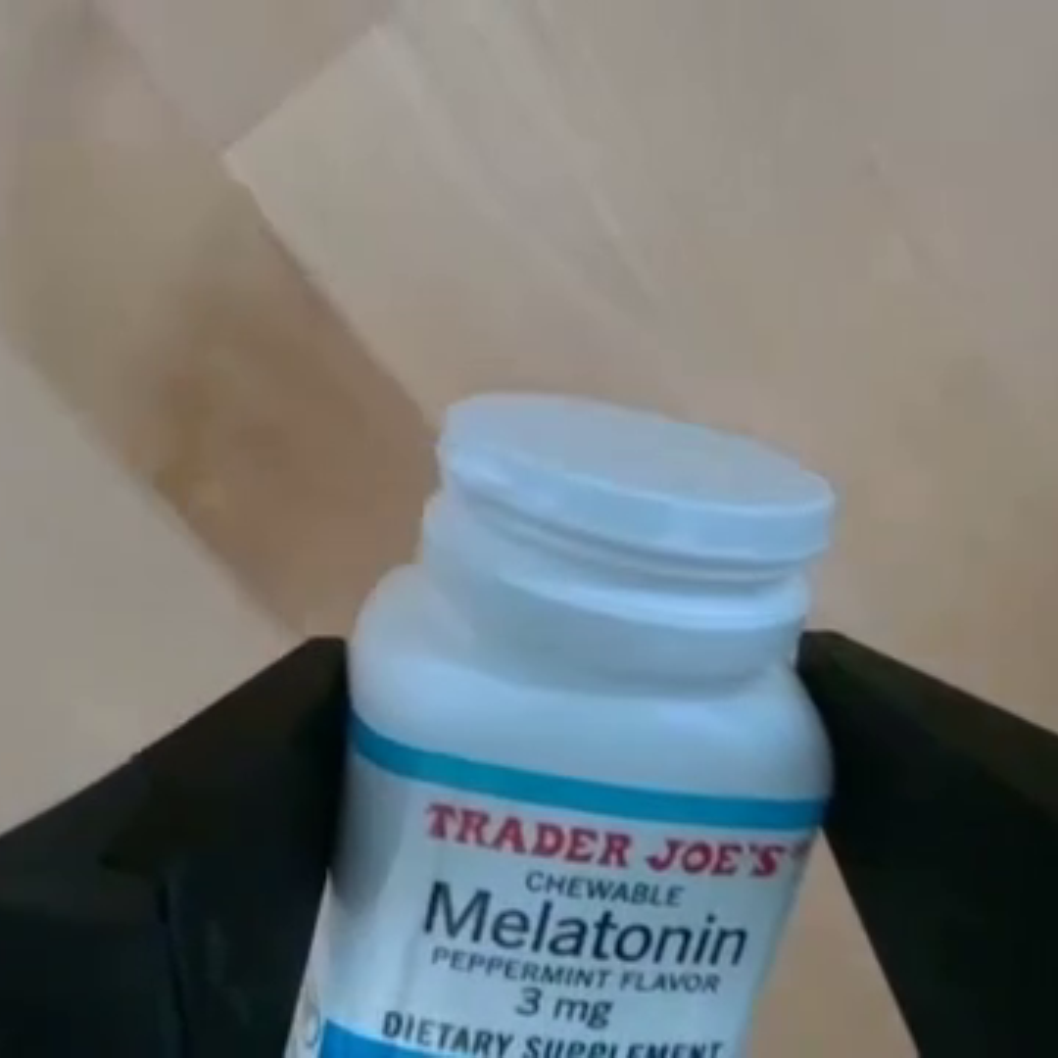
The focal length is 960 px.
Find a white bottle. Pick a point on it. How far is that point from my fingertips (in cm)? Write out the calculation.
Where the fingertips would meet: at (560, 692), depth ≈ 10.9 cm
White bottle: at (592, 762), depth ≈ 8.4 cm
Forward = object depth − fingertip depth = 8.4 − 10.9 = -2.5 cm
Right of the fingertips ≈ 0.0 cm
Down from the fingertips ≈ 0.2 cm
Distance = √(forward² + right² + down²) = √((-2.5)² + 0.0² + 0.2²) = 2.5 cm
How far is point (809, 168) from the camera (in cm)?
17.2
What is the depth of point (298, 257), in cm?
16.5
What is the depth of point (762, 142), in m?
0.170
